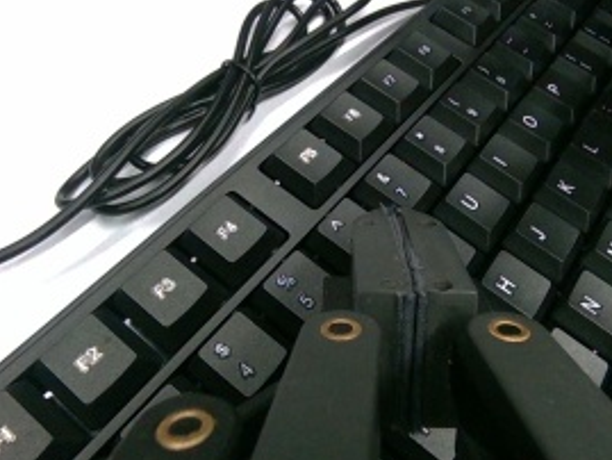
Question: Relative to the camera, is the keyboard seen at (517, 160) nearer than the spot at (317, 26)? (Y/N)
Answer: Y

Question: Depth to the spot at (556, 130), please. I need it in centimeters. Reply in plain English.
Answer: The spot at (556, 130) has a depth from the camera of 14.0 cm.

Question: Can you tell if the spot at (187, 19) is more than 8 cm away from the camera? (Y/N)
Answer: Y

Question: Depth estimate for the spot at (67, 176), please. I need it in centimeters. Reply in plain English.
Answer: Along the camera's viewing axis, the spot at (67, 176) is 14.9 cm out.

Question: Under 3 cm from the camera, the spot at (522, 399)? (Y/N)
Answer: N

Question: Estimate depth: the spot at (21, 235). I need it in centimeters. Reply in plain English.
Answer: The estimated depth of the spot at (21, 235) from the camera is 13.9 cm.

